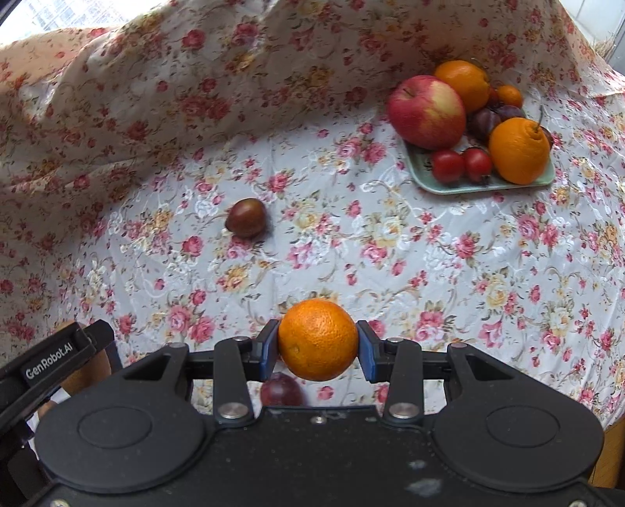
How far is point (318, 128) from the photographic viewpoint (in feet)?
0.97

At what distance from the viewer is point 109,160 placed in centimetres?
27.1

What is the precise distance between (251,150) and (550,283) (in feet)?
1.12

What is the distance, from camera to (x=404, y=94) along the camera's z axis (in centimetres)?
23.5

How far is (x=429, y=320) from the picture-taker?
0.23m

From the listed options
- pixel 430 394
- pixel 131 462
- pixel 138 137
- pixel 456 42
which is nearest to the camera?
pixel 131 462

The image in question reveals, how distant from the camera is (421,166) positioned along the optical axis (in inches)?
10.40

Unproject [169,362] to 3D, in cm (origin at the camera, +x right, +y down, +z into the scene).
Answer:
(-4.4, 3.1, 7.3)

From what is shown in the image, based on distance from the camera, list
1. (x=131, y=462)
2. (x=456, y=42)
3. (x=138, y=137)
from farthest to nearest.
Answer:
(x=138, y=137), (x=456, y=42), (x=131, y=462)

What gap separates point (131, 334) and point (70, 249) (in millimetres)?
179

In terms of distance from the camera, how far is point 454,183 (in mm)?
255

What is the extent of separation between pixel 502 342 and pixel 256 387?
0.22 metres

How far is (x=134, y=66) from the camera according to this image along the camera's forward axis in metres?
0.20

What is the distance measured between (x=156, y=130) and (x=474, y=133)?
0.35 meters

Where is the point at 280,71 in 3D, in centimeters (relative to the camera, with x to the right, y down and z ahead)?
(-3.9, -18.0, 24.0)

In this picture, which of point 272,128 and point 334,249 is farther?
point 272,128

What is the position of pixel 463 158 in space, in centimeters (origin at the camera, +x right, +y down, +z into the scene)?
(13.2, -9.1, 23.7)

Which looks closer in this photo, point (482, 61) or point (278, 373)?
point (278, 373)

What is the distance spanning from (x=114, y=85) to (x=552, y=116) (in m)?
0.54

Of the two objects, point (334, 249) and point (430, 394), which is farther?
point (334, 249)

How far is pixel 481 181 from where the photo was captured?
0.24 metres

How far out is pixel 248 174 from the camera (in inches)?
11.38

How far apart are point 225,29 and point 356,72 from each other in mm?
142
